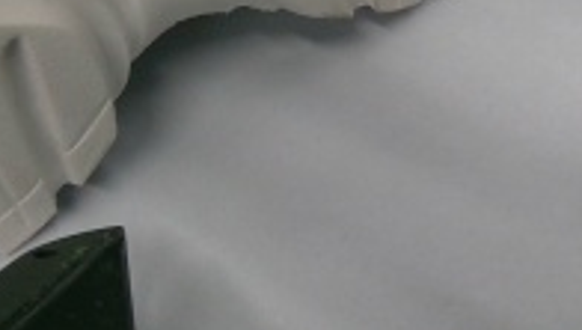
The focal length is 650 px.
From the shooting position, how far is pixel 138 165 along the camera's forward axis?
14.7 centimetres

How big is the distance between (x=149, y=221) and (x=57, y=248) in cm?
5.3

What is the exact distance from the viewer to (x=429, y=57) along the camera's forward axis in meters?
0.141

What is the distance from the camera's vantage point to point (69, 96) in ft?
0.428

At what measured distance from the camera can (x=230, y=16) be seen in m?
0.158

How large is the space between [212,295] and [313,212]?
2.6cm

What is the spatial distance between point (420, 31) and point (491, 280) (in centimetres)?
5.9

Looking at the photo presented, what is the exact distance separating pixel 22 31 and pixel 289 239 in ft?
0.200

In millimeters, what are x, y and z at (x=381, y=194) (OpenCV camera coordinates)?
(19, 6, 131)

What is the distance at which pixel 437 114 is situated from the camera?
13.5 cm

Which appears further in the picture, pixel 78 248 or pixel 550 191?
pixel 550 191

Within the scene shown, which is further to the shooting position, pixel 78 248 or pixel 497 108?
pixel 497 108

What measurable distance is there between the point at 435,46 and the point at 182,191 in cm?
6.3

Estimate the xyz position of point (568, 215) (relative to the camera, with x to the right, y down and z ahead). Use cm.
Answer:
(5.4, 1.0, 12.0)

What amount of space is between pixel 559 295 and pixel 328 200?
1.94 inches

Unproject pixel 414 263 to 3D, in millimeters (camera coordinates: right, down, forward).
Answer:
(24, 19, 123)

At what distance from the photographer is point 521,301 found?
0.115 meters

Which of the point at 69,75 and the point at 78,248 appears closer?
the point at 78,248

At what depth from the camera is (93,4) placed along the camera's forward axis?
0.421 feet

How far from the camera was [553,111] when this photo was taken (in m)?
0.129

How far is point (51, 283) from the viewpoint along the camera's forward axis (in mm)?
78
